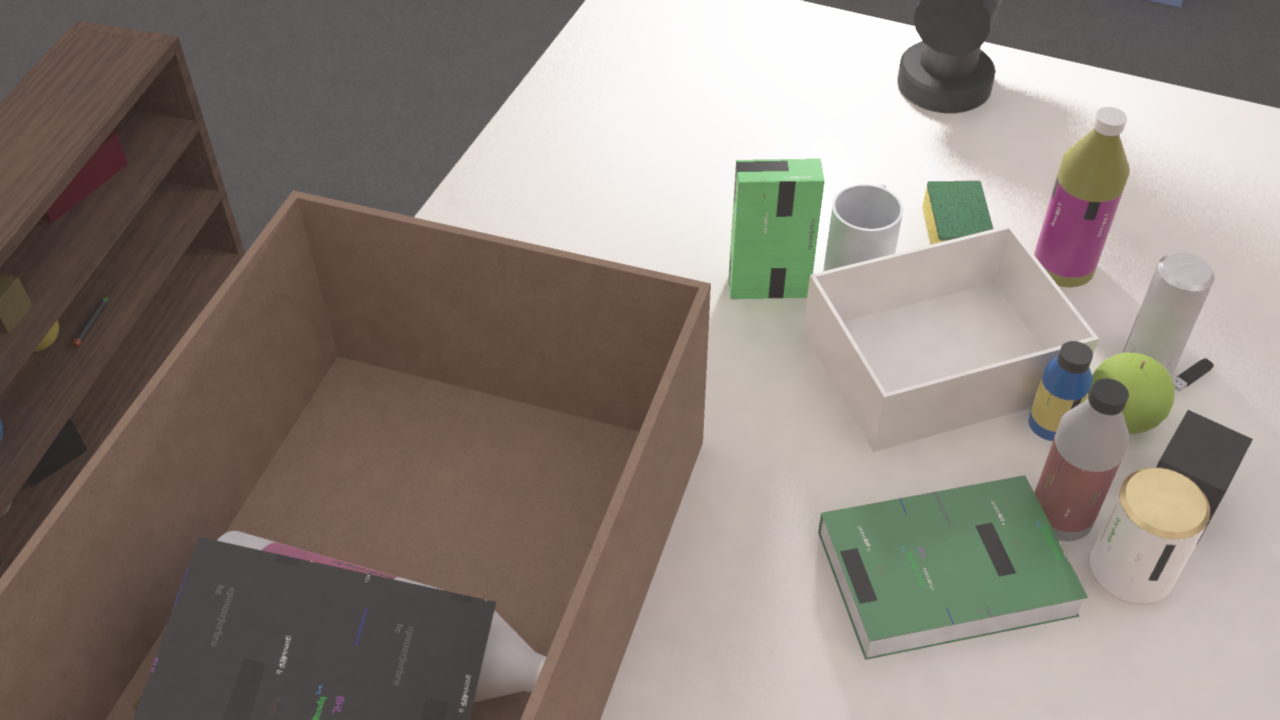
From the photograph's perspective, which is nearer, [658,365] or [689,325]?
[689,325]

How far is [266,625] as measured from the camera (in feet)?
3.36

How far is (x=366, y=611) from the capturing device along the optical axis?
41.06 inches

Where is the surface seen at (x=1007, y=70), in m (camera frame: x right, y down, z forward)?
(0.473, -0.373, 1.709)

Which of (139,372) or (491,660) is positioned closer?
(491,660)

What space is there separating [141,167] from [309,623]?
40.35 inches

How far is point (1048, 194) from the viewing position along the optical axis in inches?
60.91

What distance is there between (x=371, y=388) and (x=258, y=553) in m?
0.33

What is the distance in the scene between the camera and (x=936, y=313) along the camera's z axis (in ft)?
4.64

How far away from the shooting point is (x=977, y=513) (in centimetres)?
120.7

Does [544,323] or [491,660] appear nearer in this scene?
[491,660]

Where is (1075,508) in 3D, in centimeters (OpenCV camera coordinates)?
(38.9, 13.3, 118.6)

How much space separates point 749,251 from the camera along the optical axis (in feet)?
4.53

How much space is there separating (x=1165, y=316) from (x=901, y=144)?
433 millimetres

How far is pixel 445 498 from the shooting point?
4.120 feet

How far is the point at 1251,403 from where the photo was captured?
1.33m

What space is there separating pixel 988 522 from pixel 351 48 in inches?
84.89
